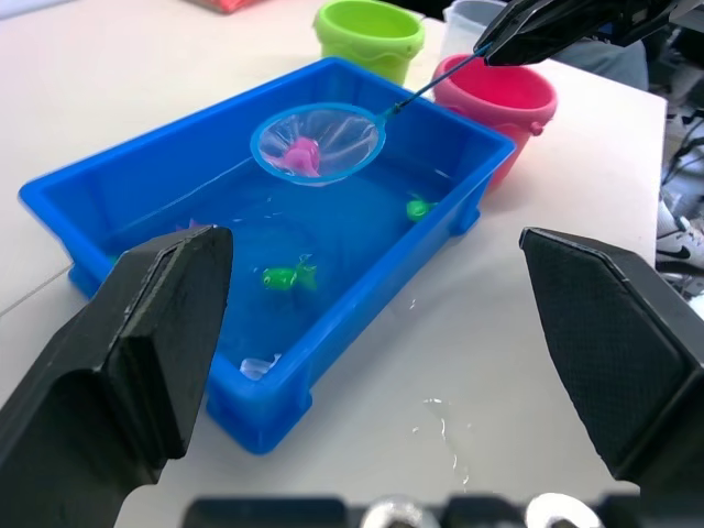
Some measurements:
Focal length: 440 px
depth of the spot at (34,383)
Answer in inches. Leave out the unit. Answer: 2
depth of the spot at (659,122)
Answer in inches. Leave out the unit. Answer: 22
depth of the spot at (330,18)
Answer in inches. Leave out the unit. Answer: 17
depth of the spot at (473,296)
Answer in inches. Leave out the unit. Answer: 12
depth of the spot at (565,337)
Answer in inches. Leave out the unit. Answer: 3
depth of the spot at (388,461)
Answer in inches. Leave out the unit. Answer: 9
